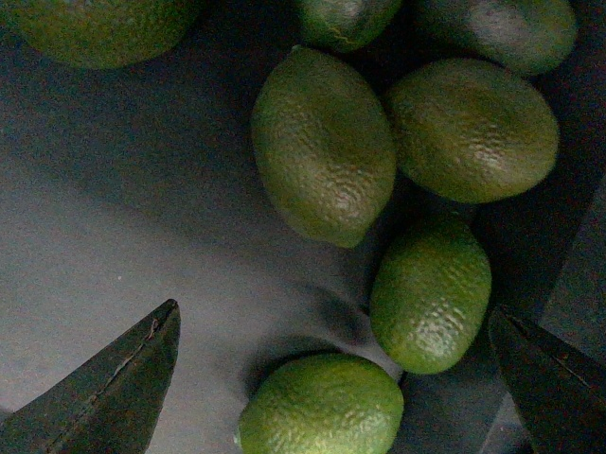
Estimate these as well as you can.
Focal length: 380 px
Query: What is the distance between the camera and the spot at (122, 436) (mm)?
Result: The estimated depth of the spot at (122, 436) from the camera is 74 millimeters.
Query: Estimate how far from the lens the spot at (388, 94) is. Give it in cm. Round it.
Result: From the viewpoint of this photo, the spot at (388, 94) is 18 centimeters away.
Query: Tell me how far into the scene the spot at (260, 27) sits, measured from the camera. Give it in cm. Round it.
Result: The spot at (260, 27) lies at roughly 19 centimeters from the camera.
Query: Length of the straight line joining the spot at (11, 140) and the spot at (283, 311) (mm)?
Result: The distance from the spot at (11, 140) to the spot at (283, 311) is 149 millimeters.
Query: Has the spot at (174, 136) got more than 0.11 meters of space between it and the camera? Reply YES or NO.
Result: YES.
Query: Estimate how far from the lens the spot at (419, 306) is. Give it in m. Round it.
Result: In camera coordinates, the spot at (419, 306) has a depth of 0.17 meters.
